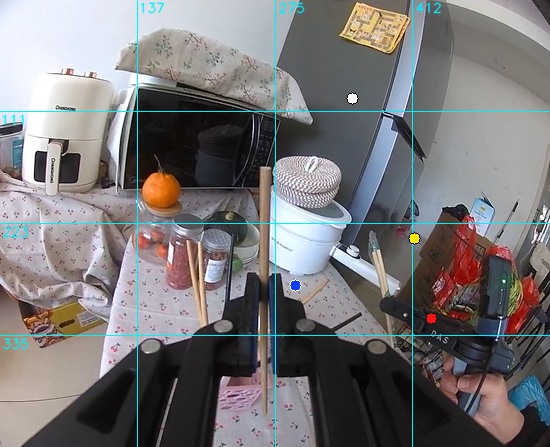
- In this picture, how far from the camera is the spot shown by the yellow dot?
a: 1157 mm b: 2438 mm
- b
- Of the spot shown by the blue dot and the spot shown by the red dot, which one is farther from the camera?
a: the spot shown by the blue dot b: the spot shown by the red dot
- a
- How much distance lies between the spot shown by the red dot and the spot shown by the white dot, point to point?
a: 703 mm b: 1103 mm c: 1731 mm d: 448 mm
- a
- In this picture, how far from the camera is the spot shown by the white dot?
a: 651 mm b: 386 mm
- a
